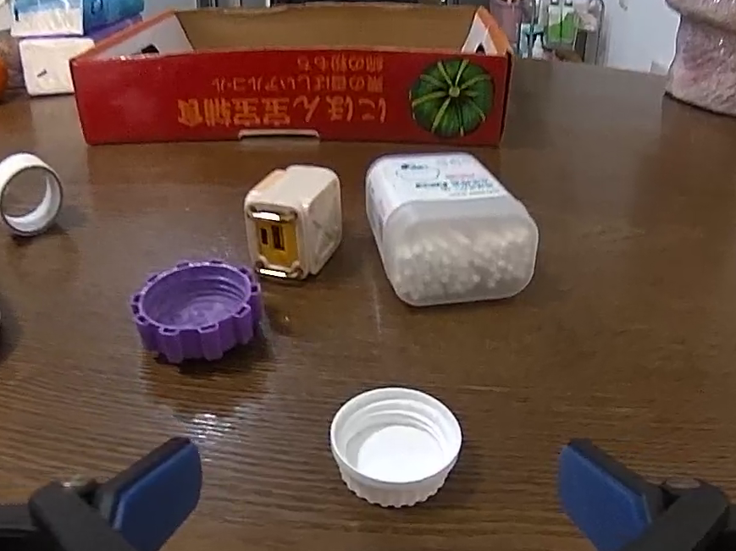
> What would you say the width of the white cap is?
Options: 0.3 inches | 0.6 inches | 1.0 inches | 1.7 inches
1.7 inches
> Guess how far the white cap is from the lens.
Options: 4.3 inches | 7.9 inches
7.9 inches
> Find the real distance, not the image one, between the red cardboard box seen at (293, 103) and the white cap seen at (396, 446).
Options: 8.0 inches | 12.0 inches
12.0 inches
